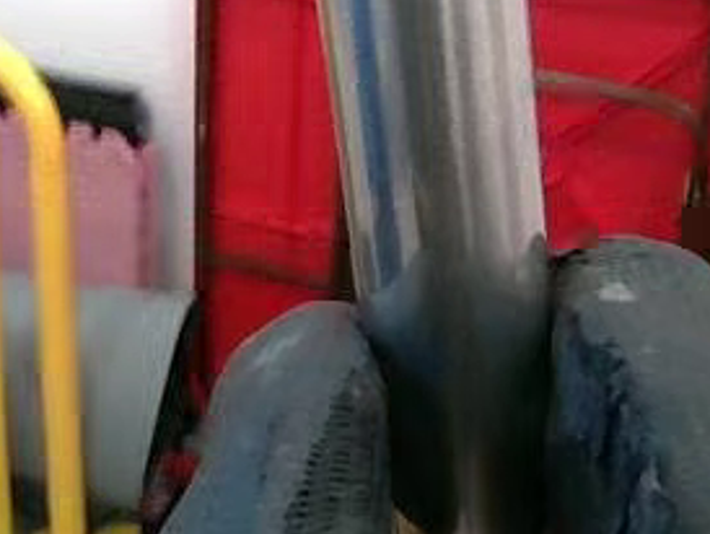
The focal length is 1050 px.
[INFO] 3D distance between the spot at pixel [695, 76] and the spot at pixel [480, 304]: 105 cm.
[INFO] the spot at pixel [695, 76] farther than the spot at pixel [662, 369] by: 99 cm.
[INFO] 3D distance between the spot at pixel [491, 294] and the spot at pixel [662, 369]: 2 cm.
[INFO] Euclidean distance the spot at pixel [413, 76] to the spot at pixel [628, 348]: 3 cm.
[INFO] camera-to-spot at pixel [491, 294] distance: 9 cm.
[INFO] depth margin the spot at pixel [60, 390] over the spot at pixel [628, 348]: 113 cm.
